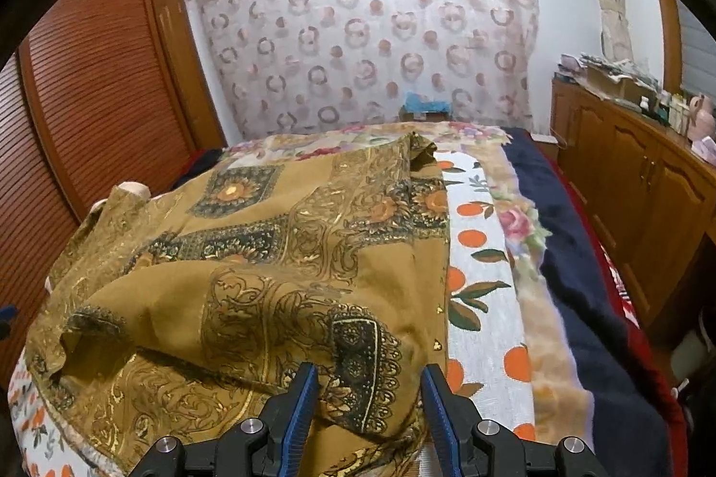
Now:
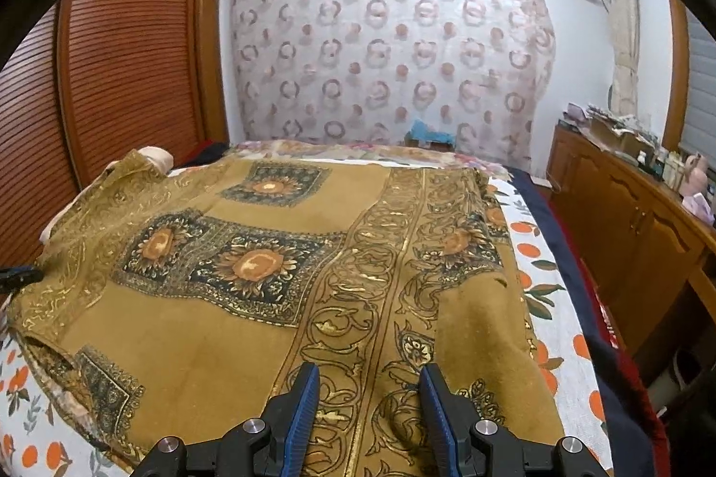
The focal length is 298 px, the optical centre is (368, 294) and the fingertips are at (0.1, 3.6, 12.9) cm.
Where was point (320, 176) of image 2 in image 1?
[276, 172]
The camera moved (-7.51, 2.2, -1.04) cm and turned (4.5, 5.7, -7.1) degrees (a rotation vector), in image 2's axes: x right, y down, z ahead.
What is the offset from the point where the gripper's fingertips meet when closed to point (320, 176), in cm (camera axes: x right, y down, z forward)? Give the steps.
Same point in image 1: (276, 172)
Lens distortion: too large to triangulate
Depth ≈ 30.7 cm
Right of the camera ≈ -5.2 cm
Down from the camera ≈ -13.1 cm
Offset = (right, down, depth) - fingertips = (-5.2, -13.1, 30.7) - (0.1, 3.6, 12.9) = (-5.3, -16.7, 17.8) cm
Between the fingers? no
